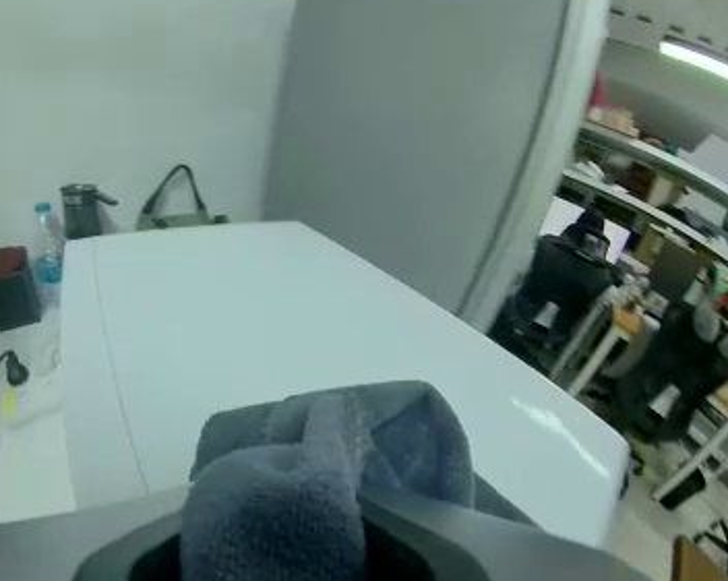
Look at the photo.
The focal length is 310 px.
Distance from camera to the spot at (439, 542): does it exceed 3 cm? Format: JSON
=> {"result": true}
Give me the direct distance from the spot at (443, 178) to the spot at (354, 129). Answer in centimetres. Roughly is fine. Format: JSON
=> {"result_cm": 20}
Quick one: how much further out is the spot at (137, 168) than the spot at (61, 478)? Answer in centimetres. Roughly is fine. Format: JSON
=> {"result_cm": 32}
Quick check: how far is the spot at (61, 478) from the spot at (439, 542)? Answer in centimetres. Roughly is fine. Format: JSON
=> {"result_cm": 45}
